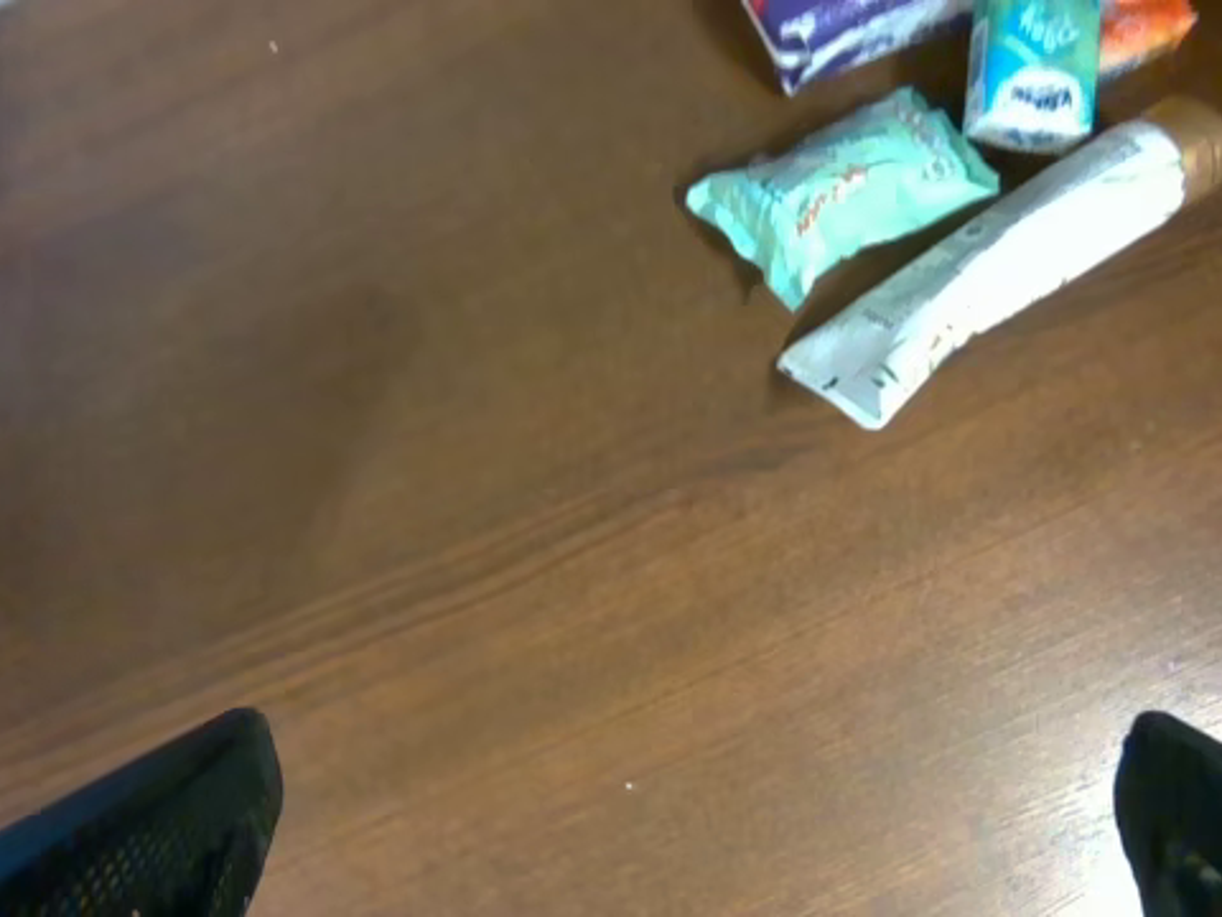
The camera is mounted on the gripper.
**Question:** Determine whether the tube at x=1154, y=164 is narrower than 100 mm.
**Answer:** yes

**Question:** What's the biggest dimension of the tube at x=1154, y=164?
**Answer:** 214 mm

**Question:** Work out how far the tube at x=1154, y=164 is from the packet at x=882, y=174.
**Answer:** 115 mm

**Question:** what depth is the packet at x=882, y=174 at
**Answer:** 365 mm

